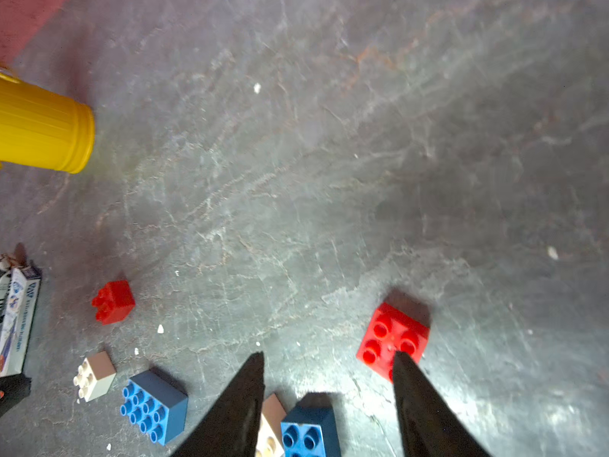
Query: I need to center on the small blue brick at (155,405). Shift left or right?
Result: Left
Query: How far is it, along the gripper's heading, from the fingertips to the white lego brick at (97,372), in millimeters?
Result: 120mm
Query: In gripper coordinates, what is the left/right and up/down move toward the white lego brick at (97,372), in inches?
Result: Left 10.0in, down 6.9in
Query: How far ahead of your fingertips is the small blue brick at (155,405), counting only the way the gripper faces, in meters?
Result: 0.076m
